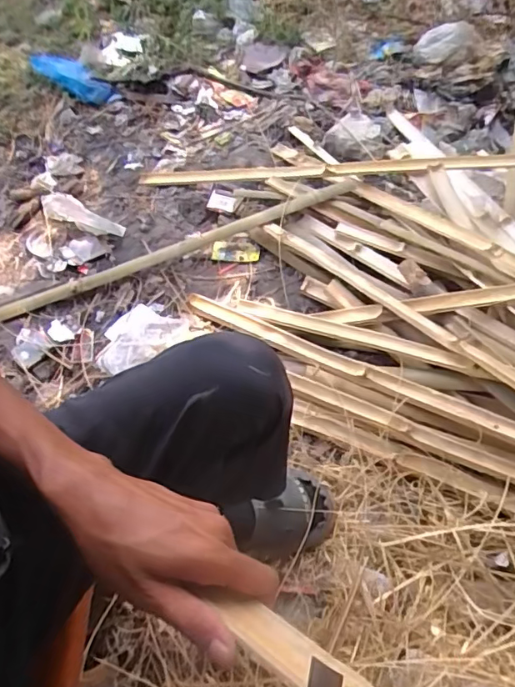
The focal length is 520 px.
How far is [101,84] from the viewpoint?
1.334 m

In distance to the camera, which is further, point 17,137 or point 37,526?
point 17,137

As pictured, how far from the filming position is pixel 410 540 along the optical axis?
32.13 inches

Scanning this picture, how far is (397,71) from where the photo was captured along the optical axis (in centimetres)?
147.6

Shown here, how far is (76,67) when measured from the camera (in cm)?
135.1

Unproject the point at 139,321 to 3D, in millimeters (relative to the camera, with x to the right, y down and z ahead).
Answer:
(-233, -44, 1032)

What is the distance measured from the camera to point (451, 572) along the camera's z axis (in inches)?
31.76

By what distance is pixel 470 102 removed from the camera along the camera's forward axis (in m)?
1.455

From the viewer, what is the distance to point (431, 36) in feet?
4.830

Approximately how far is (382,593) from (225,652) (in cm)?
56.0

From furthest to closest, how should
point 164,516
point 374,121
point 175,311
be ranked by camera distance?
1. point 374,121
2. point 175,311
3. point 164,516

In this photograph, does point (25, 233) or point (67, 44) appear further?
point (67, 44)

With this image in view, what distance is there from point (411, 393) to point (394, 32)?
1.163m

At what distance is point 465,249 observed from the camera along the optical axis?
3.458ft

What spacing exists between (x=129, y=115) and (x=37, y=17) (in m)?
0.475

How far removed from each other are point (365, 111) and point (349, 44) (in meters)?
0.249

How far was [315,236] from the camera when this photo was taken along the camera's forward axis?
1149 millimetres

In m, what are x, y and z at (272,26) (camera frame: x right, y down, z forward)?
(0.045, -0.920, 1.513)

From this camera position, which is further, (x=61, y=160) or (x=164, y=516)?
(x=61, y=160)

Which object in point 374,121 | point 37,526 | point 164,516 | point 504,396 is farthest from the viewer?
point 374,121

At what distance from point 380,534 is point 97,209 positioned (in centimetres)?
90.9

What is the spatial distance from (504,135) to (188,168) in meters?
0.869

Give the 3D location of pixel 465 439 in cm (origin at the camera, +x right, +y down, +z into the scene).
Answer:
(35.5, 16.4, 89.1)
